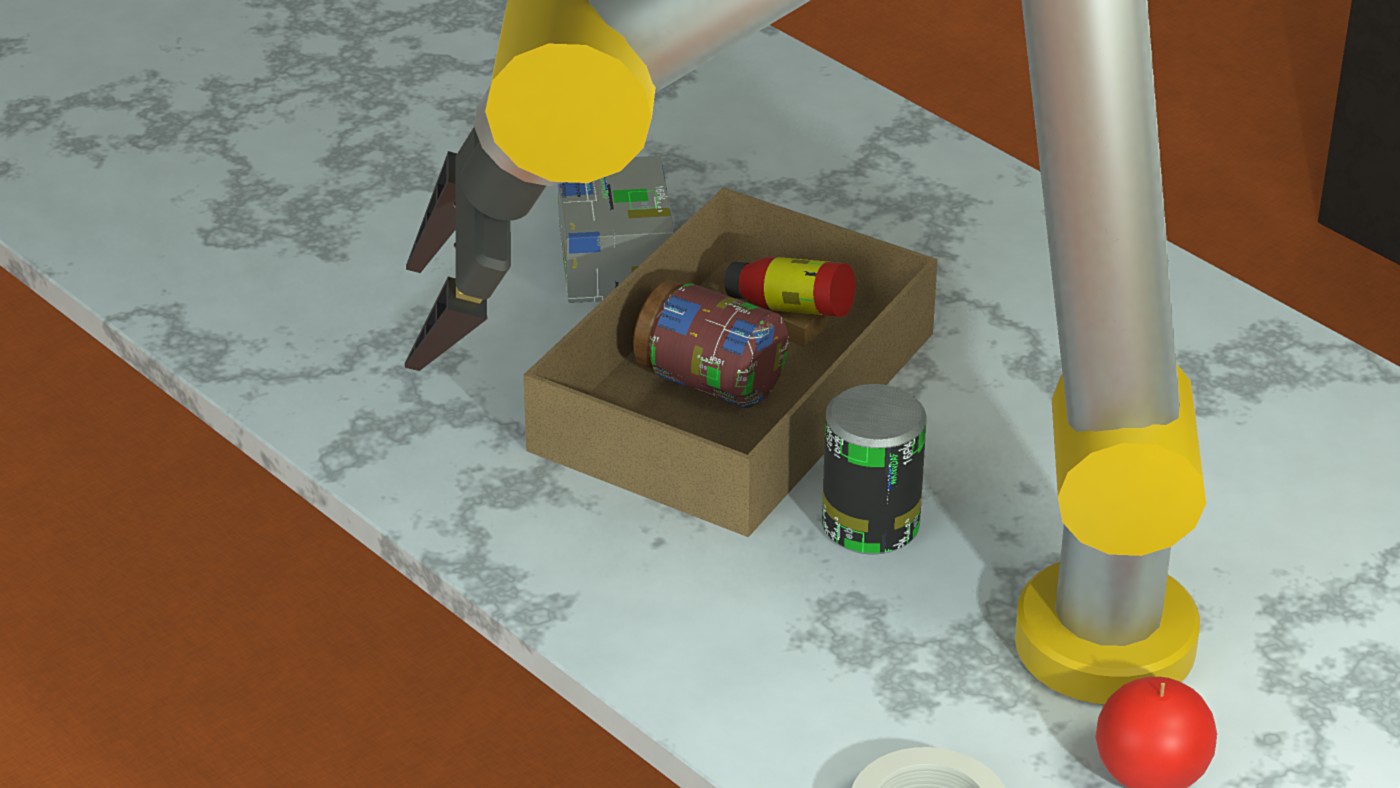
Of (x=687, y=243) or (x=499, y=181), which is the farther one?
(x=687, y=243)

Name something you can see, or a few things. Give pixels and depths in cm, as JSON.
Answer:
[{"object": "bottle", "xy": [793, 285], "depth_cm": 244.3}, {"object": "box", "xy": [612, 227], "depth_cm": 250.4}]

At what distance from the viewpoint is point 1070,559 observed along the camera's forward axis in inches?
83.81

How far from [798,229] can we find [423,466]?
15.02 inches

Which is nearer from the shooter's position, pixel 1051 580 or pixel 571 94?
pixel 571 94

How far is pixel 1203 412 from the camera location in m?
2.419

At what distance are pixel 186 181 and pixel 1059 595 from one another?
0.928 meters

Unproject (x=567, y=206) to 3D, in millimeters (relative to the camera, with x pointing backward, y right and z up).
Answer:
(-2528, -110, 155)

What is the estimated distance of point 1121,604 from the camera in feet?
6.978

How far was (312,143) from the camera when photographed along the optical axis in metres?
2.722

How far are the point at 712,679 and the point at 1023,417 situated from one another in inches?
15.37

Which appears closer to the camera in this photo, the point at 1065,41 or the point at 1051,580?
the point at 1065,41

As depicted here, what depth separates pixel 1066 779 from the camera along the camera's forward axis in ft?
6.873

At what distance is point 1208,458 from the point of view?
7.785ft

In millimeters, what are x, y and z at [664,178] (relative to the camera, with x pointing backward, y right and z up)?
(-2562, -30, 181)

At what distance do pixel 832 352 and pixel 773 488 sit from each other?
0.204 m

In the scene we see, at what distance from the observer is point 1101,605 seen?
2.130m

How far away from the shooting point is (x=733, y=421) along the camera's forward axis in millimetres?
2403
